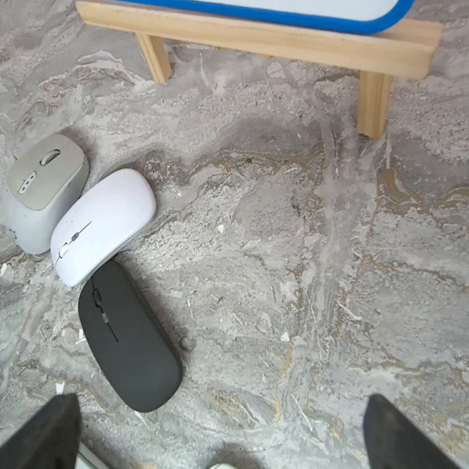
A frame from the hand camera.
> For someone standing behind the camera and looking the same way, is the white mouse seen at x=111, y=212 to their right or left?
left
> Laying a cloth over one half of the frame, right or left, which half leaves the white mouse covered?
left
